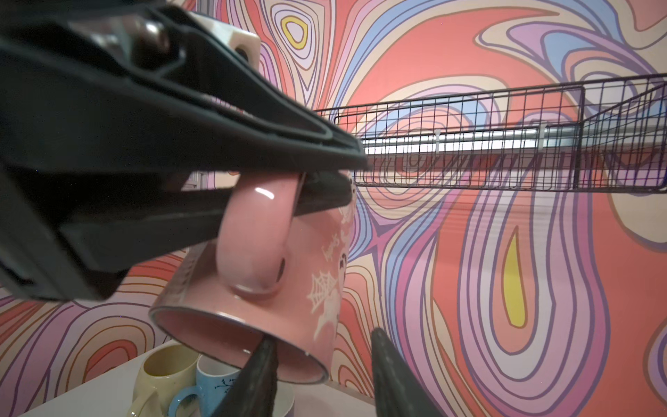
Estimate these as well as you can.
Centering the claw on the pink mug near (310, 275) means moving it 0.1 inches to the left and 0.8 inches up.
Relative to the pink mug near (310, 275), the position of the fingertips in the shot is lower.
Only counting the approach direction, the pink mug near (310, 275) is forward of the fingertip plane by 0.6 inches.
